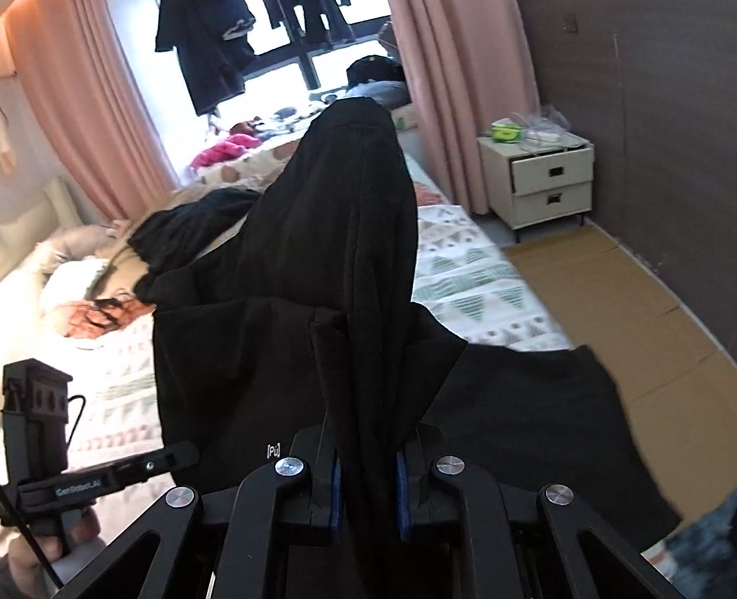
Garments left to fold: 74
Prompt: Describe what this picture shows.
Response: A gripper holds up a black garment over a bed with a patterned cover, in a bedroom with pink curtains and a small bedside cabinet.

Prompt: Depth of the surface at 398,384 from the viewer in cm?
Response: 10.0

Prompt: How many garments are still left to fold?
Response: 74 garments

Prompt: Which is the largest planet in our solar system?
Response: Jupiter is the largest planet in our solar system.

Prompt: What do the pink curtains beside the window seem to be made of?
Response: Fabric

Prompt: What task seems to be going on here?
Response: Handling or folding clothes

